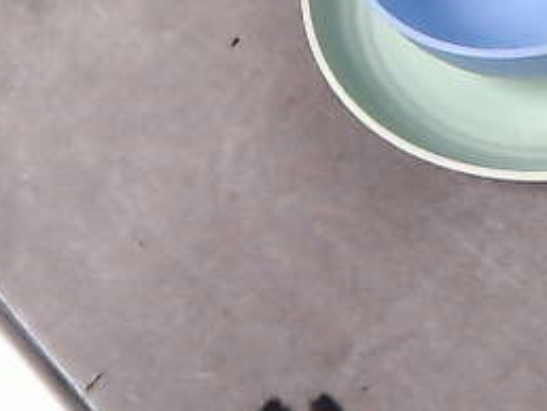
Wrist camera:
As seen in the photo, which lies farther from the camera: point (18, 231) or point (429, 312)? Point (18, 231)
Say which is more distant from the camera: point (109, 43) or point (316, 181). Point (109, 43)
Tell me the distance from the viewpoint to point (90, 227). Approx. 41.8 centimetres
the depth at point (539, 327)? Approx. 33.0 centimetres
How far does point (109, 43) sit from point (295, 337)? Approx. 17.8 centimetres
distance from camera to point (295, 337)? Approx. 36.4 centimetres
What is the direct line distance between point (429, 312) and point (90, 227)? Approx. 15.7 centimetres
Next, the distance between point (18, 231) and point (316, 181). Approx. 14.2 centimetres
